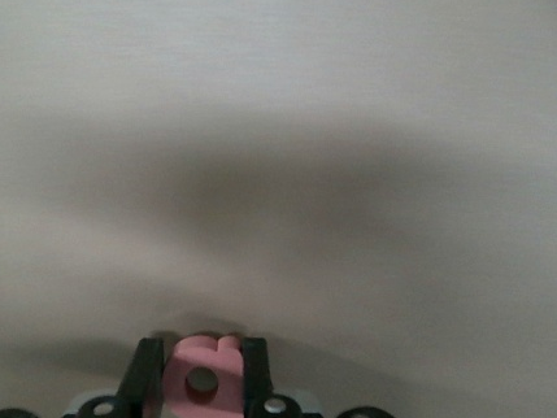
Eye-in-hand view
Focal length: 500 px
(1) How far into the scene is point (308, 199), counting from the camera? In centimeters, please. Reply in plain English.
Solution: It's roughly 15.6 cm from the lens.
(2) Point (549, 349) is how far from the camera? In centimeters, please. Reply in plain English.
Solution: Depth: 17.0 cm.
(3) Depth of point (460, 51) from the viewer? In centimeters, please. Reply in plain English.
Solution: Roughly 14.8 cm.
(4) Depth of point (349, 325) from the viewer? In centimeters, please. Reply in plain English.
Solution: About 16.5 cm from the camera.
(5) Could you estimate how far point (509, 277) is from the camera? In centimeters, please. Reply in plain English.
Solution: 16.4 cm, roughly.
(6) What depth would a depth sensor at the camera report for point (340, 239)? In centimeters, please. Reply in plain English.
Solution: 15.9 cm, roughly.
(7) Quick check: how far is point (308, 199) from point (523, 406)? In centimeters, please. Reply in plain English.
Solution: Around 9.9 cm.
